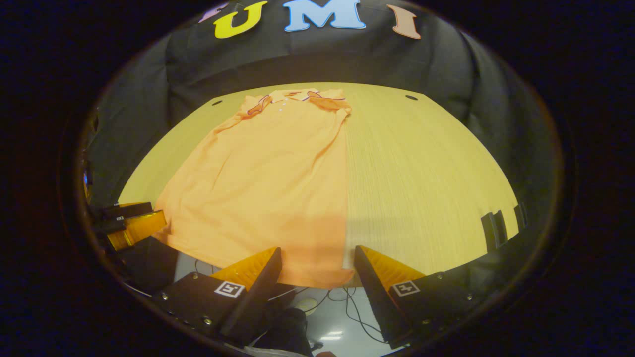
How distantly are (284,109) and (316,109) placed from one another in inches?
3.38

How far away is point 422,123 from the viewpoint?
0.312m

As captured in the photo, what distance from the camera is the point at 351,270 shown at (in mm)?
132

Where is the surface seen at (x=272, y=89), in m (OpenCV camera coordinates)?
(-0.189, -0.448, 0.540)

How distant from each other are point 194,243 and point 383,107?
0.520 m

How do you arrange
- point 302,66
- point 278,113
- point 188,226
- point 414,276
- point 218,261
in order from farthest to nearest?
1. point 302,66
2. point 278,113
3. point 188,226
4. point 218,261
5. point 414,276

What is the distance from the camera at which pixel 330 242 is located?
0.154 m

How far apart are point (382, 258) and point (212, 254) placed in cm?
18.4

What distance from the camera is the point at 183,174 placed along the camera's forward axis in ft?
0.724

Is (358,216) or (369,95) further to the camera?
(369,95)

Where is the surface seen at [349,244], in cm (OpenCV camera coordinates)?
(3.3, 7.3, 15.2)

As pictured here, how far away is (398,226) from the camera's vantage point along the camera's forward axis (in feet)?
0.526

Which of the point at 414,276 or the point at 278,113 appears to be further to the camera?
the point at 278,113

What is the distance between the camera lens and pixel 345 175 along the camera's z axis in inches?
8.38

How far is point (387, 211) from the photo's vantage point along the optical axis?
17.4 centimetres

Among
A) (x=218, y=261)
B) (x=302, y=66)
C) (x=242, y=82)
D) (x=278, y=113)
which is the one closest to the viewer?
(x=218, y=261)

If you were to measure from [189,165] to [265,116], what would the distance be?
21.9 cm

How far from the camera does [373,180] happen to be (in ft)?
0.676

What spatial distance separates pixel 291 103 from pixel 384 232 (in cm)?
41.5

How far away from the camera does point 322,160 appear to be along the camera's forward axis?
9.16 inches

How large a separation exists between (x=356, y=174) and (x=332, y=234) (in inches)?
3.97

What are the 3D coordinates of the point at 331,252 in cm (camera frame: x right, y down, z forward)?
(1.4, 8.1, 14.7)

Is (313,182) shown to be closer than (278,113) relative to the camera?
Yes
